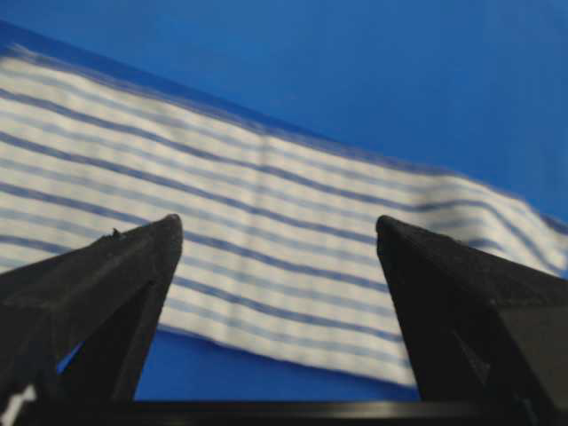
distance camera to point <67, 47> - 0.35 m
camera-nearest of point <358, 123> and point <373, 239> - Point <373, 239>
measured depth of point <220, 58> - 0.38 m
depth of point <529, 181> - 0.38 m
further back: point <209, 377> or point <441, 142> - Point <441, 142>
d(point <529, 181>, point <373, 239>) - 0.14 m
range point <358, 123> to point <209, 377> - 0.19 m
